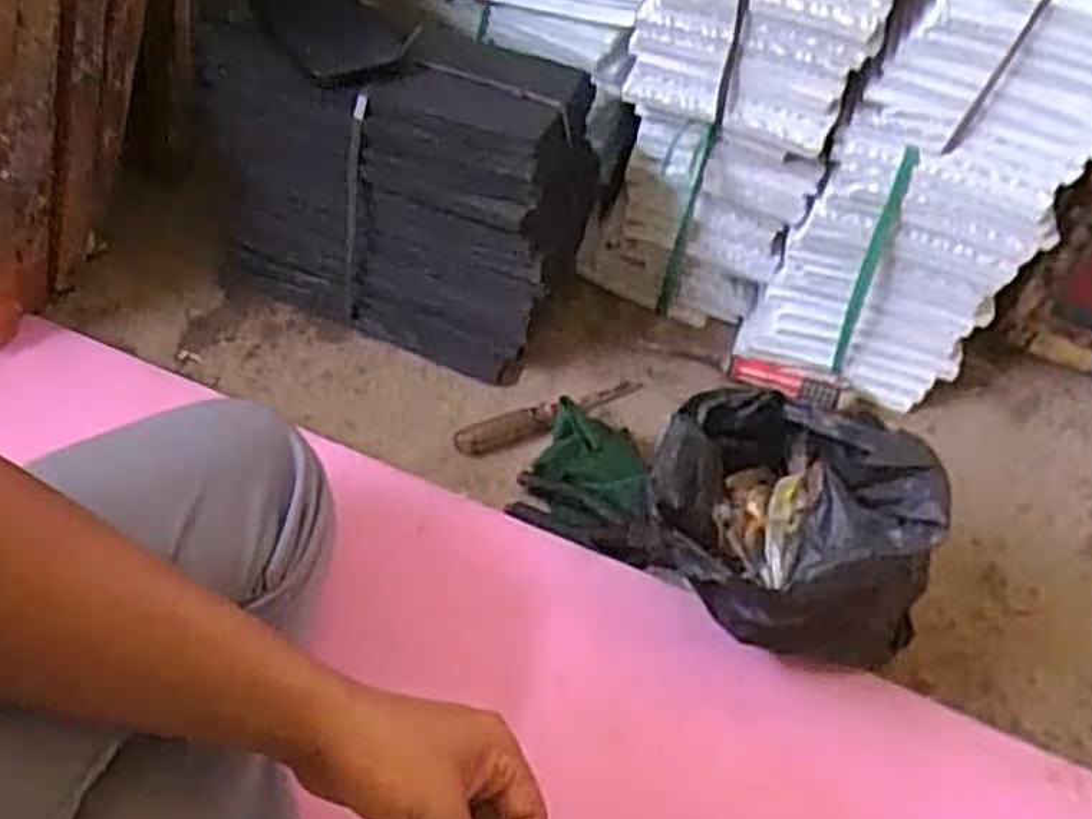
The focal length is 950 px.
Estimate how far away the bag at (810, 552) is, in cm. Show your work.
Edge pixels: (651, 464), (944, 539)
Physical size ≈ 20.8 cm
Size in the image = √((944 - 651)² + (539 - 464)²) = 302 px
Distance from the camera = focal length · physical size / size in the image = 950 · 20.8 / 302 = 65.4 cm
